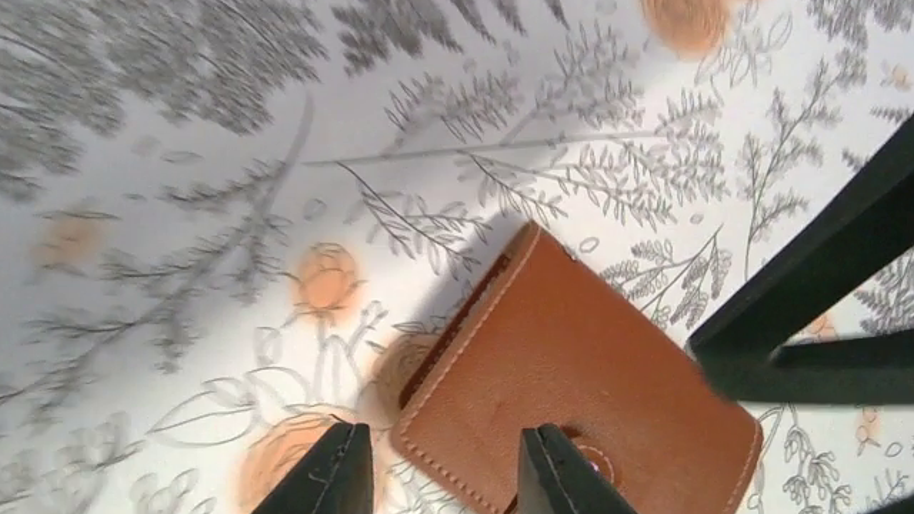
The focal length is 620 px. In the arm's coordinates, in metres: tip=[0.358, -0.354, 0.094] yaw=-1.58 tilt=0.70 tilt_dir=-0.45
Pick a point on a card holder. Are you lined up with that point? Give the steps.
Card holder: pixel (549, 356)
Spot straight below the gripper: (347, 410)
Offset right in the picture ≈ 0.056 m
Offset up in the picture ≈ 0.015 m
Picture right, in the arm's axes = (cos(yaw), sin(yaw)) = (cos(-1.58), sin(-1.58)) = (-0.009, -1.000)
Picture up, in the arm's axes = (-sin(yaw), cos(yaw)) = (1.000, -0.009)
Move = offset right · picture right + offset up · picture up = 0.056 · (-0.009, -1.000) + 0.015 · (1.000, -0.009) = (0.014, -0.056) m
New position = tip + move = (0.358, -0.354) + (0.014, -0.056) = (0.372, -0.410) m
Distance to move = √(0.014² + (-0.056)²) = 0.058 m
Lined up (within 0.02 m)? 0.058 ≥ 0.02, so no
